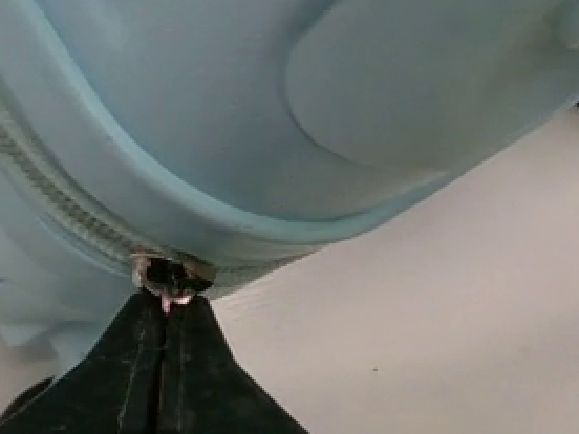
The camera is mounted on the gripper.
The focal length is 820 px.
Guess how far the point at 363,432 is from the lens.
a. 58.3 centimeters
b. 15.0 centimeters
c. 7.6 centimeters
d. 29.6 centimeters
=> d. 29.6 centimeters
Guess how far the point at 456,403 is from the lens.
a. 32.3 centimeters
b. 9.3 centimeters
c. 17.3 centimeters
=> a. 32.3 centimeters
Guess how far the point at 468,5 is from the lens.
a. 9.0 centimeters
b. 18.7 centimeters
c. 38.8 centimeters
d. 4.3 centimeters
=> a. 9.0 centimeters
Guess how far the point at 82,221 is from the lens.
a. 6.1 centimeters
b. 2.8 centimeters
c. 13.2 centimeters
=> c. 13.2 centimeters
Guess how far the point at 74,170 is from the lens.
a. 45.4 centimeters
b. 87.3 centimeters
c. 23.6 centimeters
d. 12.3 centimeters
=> d. 12.3 centimeters
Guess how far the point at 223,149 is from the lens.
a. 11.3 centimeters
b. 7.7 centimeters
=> a. 11.3 centimeters
